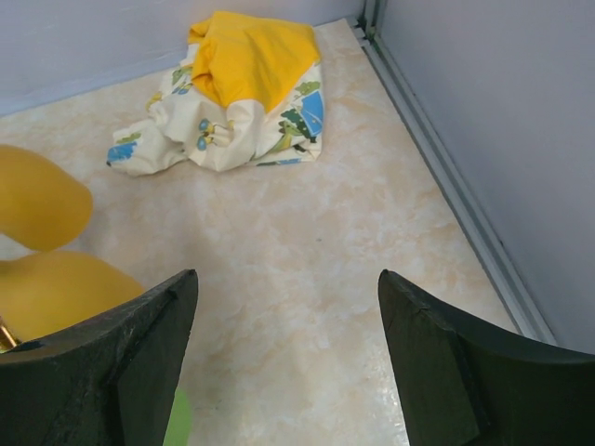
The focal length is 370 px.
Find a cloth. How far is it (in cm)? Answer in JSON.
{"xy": [240, 102], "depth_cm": 42.1}
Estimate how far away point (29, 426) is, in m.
0.057
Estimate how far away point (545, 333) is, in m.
0.420
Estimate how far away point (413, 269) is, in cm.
43.2
